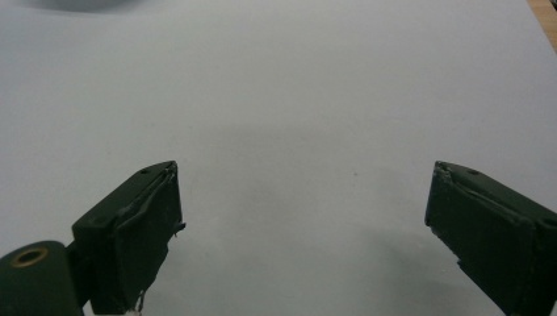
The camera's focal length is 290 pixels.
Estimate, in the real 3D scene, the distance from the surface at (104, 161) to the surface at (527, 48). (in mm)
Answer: Approximately 275 mm.
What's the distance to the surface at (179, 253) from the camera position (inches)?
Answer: Approximately 5 in.
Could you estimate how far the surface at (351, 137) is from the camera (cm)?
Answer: Approximately 15 cm.
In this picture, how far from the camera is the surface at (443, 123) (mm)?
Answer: Approximately 155 mm.
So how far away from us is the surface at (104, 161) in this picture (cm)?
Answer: Approximately 14 cm.
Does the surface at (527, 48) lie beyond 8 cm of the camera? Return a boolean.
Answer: True
